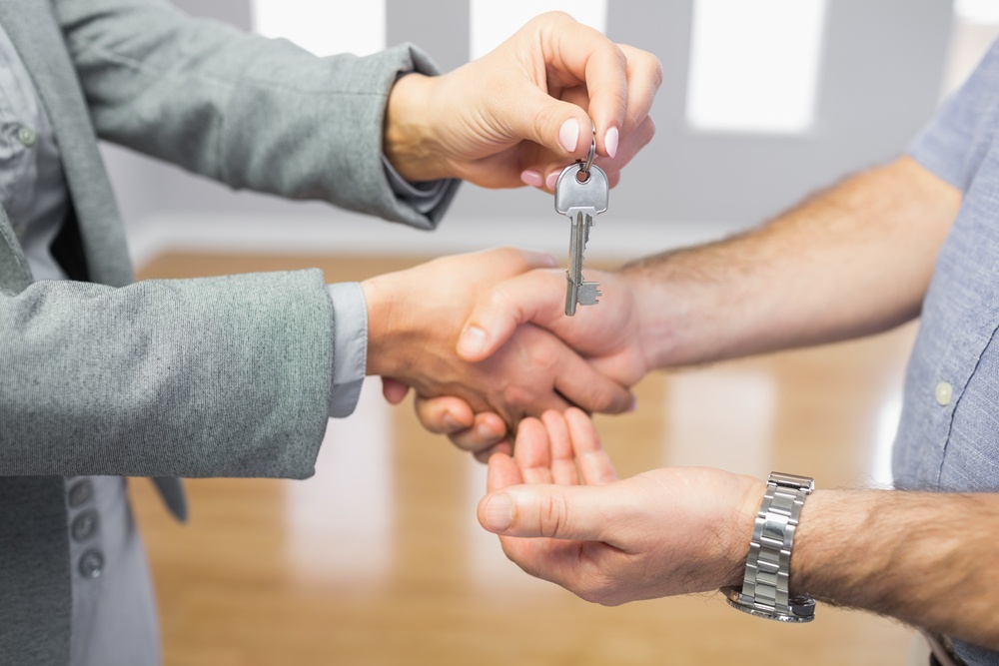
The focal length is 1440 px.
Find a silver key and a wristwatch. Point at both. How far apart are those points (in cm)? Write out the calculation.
Silver key: at (581, 221), depth ≈ 66.5 cm
Wristwatch: at (774, 555), depth ≈ 62.8 cm
Difference across the image ≈ 17.0 cm
Depth difference = 66.5 - 62.8 = 3.7 cm
Straight-line distance = √(difference across the image² + depth difference²) = √(17.0² + 3.7²) = 17.4 cm
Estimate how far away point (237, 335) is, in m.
0.630
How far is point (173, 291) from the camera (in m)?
0.632
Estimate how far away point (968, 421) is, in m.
0.648
